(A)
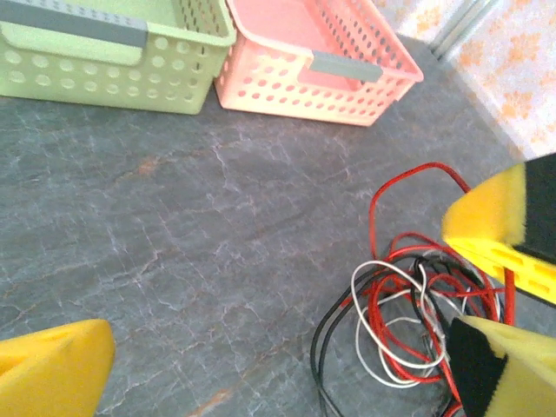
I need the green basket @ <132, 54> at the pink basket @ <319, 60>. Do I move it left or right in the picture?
right
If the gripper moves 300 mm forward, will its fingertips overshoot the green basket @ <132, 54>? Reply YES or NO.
YES
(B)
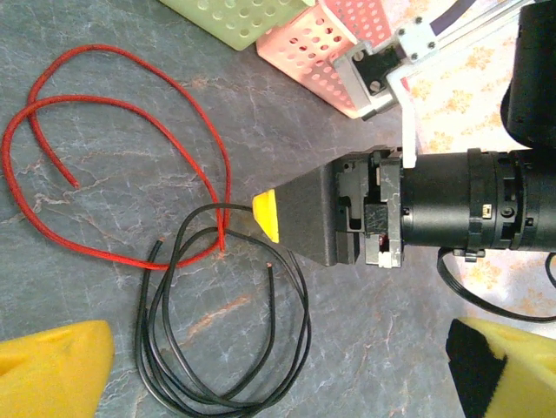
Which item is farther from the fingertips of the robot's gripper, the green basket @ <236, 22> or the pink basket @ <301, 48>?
the pink basket
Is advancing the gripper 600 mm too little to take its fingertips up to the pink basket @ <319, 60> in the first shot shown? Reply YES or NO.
NO
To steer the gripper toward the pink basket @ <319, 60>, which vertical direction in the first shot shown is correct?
up
